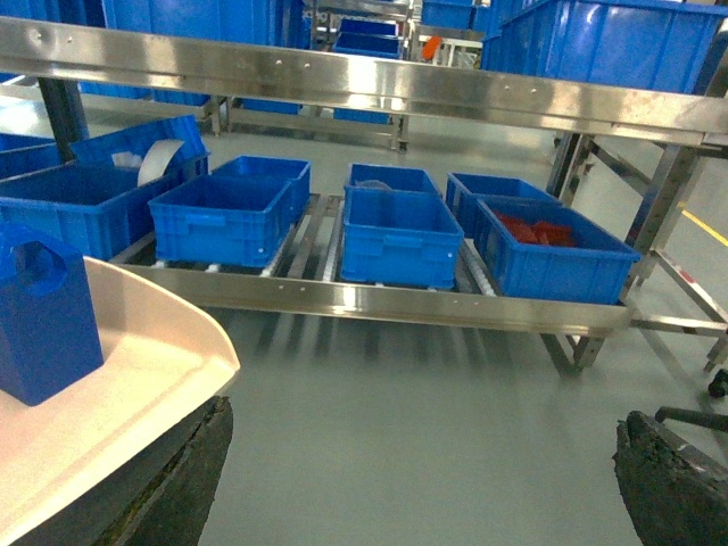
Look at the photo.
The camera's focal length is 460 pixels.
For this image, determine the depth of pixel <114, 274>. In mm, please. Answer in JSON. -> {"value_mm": 293}
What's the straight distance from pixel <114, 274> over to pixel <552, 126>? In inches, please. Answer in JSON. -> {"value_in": 37.0}
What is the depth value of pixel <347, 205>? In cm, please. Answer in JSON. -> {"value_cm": 145.5}
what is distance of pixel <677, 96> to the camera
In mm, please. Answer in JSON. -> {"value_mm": 979}
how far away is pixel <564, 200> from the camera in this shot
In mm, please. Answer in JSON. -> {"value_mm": 1889}
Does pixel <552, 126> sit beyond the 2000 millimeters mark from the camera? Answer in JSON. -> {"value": false}
